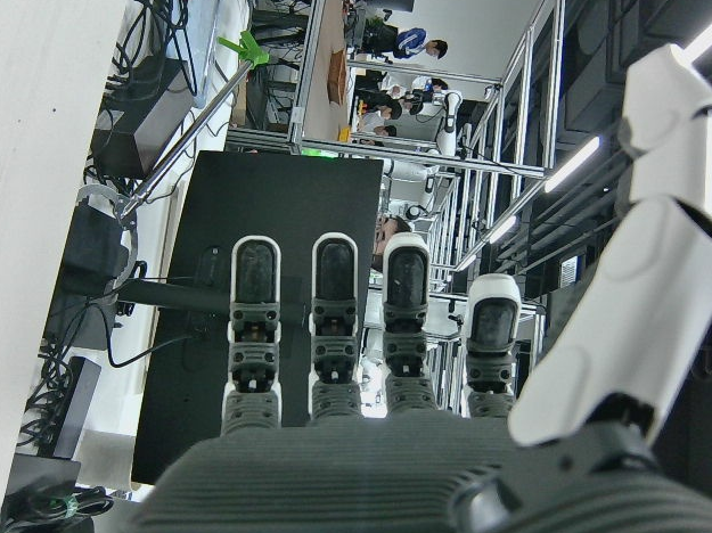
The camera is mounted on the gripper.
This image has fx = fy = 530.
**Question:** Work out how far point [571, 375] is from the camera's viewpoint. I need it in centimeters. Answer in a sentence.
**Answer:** Relative to the camera, point [571, 375] sits at a depth of 8.7 centimeters.

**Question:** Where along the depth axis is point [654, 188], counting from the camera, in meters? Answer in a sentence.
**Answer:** Seen from the camera, point [654, 188] lies at a depth of 0.093 meters.

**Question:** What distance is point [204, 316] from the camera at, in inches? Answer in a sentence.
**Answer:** Point [204, 316] has a depth from the camera of 31.4 inches.

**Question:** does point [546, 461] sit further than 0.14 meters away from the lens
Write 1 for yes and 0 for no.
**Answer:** 0

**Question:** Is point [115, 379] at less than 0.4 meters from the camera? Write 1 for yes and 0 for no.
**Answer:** 0

